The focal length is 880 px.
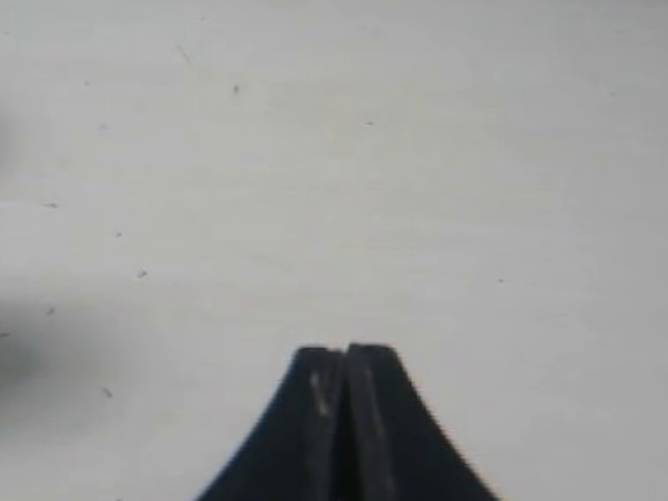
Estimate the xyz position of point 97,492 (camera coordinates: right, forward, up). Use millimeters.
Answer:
(-81, 311, -82)

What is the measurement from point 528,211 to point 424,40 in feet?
0.635

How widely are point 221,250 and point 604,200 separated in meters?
0.199

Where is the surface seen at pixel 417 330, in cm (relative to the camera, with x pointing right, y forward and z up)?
(3.5, 37.5, -3.4)

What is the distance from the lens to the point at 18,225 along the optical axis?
0.420m

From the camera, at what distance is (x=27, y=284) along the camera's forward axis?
389 mm

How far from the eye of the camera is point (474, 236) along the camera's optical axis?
1.396 ft

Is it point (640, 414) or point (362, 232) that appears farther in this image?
point (362, 232)

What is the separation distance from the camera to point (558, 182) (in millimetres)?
462

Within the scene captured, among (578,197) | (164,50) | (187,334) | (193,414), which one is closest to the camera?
(193,414)

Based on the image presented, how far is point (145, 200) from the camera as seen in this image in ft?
1.439

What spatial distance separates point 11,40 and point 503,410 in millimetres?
405

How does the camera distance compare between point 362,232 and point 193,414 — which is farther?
point 362,232

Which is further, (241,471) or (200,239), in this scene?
(200,239)

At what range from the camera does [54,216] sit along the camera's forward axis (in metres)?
0.427

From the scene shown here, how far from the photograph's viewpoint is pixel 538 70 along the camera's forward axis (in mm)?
560

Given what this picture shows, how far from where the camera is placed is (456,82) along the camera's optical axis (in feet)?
1.782

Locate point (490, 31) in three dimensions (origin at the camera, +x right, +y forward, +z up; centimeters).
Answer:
(10.9, 60.1, 15.3)

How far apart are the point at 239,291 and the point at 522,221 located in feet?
0.481

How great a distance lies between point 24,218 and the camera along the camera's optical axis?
425 mm

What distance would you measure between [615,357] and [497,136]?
169 mm

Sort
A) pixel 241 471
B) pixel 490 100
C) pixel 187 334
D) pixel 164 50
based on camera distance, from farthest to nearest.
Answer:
pixel 164 50 → pixel 490 100 → pixel 187 334 → pixel 241 471

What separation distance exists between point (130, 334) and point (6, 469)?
0.072m
